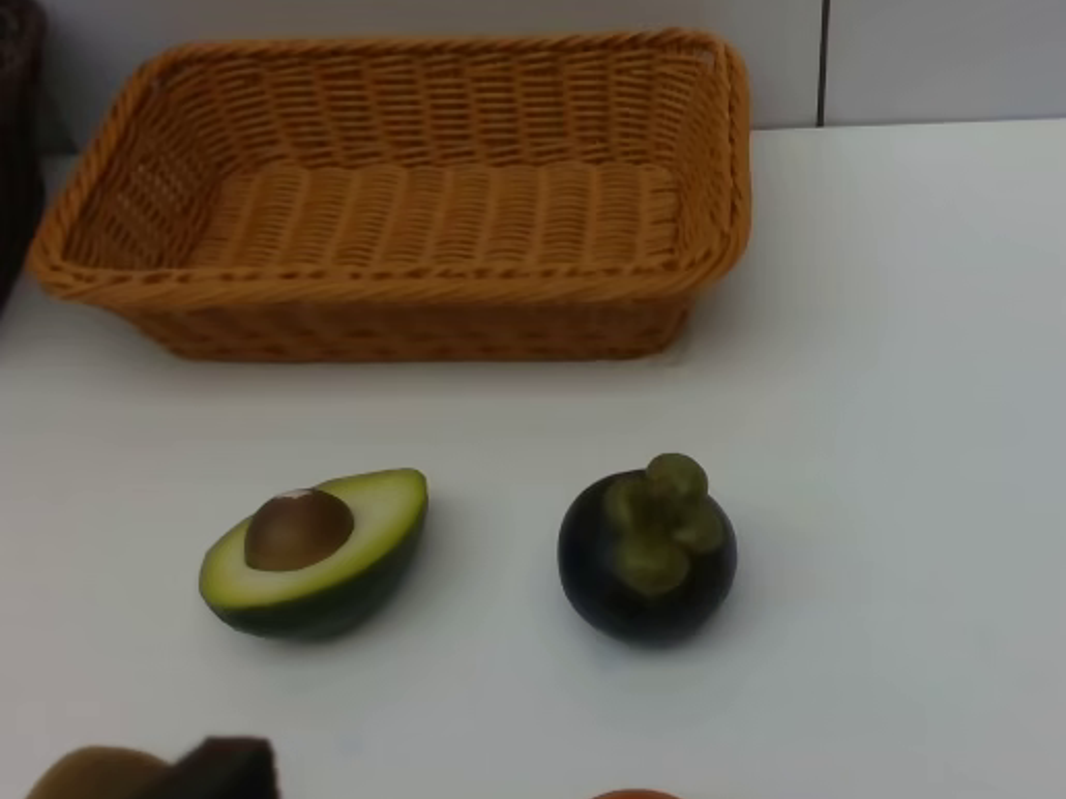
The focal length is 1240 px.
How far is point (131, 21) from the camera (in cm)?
65.6
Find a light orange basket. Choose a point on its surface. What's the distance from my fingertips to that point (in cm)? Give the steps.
Where the fingertips would meet: pixel (706, 798), depth ≈ 12.0 cm
Light orange basket: pixel (406, 199), depth ≈ 65.5 cm
Forward = object depth - fingertip depth = 65.5 - 12.0 = 53.5 cm
Right of the fingertips ≈ -13.6 cm
Down from the fingertips ≈ -17.6 cm
Straight-line distance = sqrt(forward^2 + right^2 + down^2) = sqrt(53.5^2 + (-13.6)^2 + (-17.6)^2) = 57.9 cm
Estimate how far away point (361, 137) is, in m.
0.663
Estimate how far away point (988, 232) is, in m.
0.612
